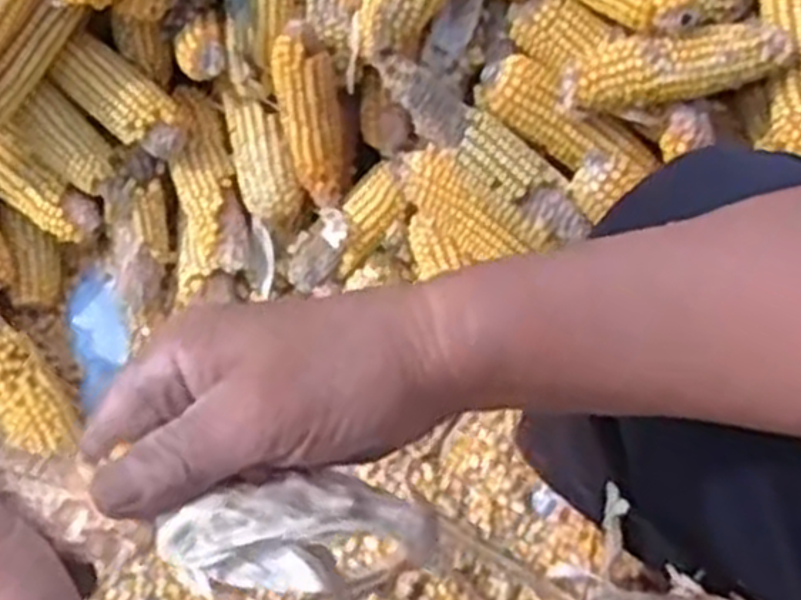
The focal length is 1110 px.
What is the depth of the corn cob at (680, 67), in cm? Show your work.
Edges: (562, 83), (794, 43)
Real size ≈ 15.7 cm
Size in the image = √((794 - 562)² + (83 - 43)²) = 235 px
Distance = focal length · real size / size in the image = 1110 · 15.7 / 235 = 74.2 cm
